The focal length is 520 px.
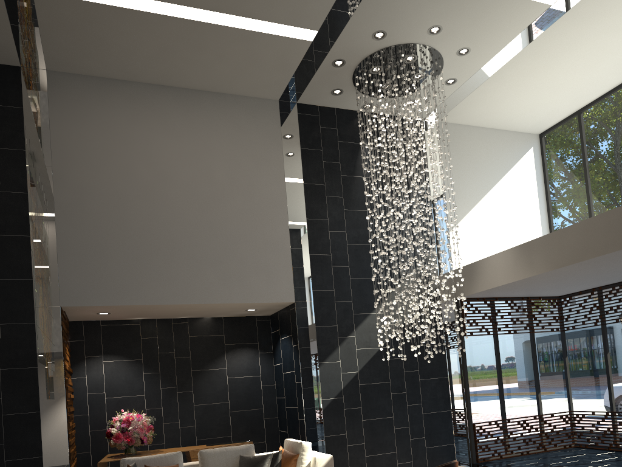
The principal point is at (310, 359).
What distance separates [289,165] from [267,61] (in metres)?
1.44

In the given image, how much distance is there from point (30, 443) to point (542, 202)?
9448mm

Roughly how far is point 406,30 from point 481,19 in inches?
37.0

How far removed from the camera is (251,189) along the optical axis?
25.6ft

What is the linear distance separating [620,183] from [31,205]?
8.86 meters

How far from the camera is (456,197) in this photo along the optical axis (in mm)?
9165

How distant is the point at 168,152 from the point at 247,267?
6.29ft

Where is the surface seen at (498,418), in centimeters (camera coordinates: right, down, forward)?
(328, 102, 913)

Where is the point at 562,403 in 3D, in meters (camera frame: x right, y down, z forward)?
(4.64, 0.81, 9.68)

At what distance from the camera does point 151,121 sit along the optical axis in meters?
7.33

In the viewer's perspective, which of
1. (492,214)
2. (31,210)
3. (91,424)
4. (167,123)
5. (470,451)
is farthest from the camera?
(492,214)

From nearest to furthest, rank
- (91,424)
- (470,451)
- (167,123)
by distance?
(167,123) < (91,424) < (470,451)

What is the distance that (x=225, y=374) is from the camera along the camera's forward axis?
874cm

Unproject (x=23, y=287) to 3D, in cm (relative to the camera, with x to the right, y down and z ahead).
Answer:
(-361, -90, 659)

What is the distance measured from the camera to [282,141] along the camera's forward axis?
8040 millimetres

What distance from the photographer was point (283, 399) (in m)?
8.69

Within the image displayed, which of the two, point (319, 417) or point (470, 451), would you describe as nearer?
point (319, 417)

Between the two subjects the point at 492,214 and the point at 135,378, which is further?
the point at 492,214

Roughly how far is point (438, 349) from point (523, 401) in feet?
6.53

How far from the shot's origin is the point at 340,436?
8010 mm

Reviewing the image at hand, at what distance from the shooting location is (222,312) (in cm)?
829

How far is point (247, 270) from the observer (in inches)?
302

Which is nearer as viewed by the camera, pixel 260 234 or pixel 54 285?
pixel 54 285
